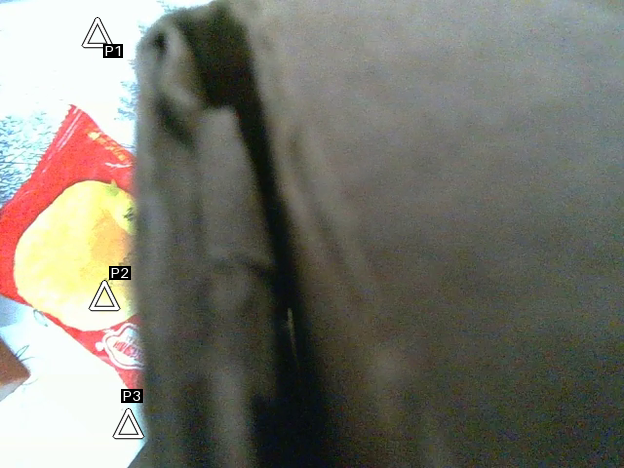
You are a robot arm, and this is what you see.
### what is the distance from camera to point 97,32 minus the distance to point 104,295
Roughly 3.4cm

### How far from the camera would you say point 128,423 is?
Roughly 16.2cm

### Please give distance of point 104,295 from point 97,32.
Roughly 13.1cm

